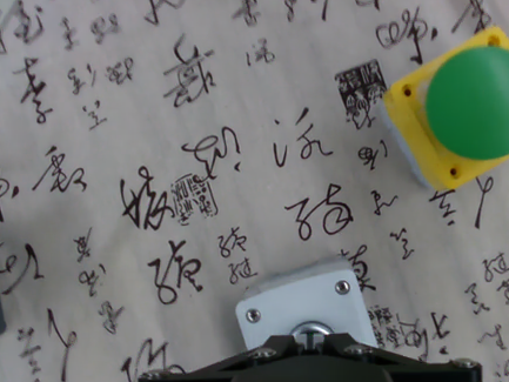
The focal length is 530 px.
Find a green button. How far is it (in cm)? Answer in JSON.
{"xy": [482, 107], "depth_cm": 27.4}
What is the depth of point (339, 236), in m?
0.36
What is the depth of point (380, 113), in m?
0.36
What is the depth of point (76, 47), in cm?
35.8
